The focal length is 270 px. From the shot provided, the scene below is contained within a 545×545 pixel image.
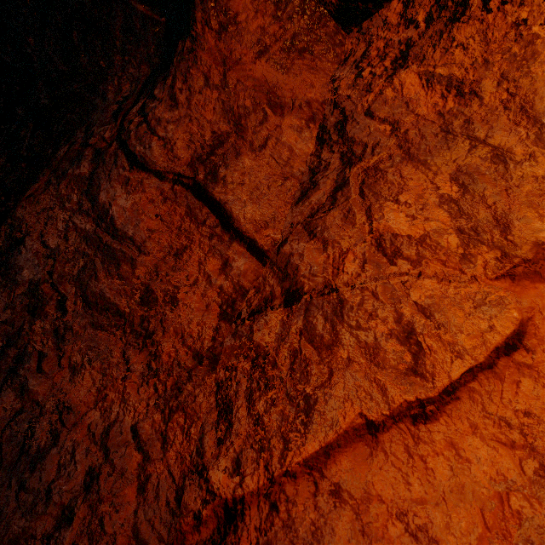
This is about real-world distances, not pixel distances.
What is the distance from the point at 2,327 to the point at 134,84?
1.49 meters

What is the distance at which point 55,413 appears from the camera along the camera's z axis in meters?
1.07

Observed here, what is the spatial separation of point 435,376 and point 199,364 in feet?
2.58

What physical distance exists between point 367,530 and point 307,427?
28cm

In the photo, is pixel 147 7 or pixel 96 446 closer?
pixel 96 446

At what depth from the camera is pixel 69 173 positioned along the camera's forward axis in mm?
1458

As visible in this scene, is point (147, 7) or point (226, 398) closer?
point (226, 398)

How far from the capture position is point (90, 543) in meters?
0.83

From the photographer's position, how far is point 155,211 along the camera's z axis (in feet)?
3.99

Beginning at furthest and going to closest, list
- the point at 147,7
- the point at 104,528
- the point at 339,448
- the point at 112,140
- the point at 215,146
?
the point at 147,7 > the point at 112,140 > the point at 215,146 > the point at 104,528 > the point at 339,448

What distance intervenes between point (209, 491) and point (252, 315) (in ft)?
1.81

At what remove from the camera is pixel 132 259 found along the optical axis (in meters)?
1.19

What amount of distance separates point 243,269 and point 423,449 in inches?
33.0

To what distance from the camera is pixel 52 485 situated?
3.08 feet

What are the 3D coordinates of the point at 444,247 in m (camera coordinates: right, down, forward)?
(0.60, -0.09, 0.95)

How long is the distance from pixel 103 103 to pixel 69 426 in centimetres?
175

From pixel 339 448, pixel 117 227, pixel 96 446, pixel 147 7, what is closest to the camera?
pixel 339 448

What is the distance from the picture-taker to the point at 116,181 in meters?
1.32

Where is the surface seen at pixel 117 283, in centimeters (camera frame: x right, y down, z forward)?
(-67, 5, 118)

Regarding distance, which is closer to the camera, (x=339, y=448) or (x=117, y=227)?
(x=339, y=448)

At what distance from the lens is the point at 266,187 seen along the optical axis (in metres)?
1.29

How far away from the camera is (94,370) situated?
43.4 inches

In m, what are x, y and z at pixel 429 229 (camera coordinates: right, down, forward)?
(0.57, -0.16, 0.98)
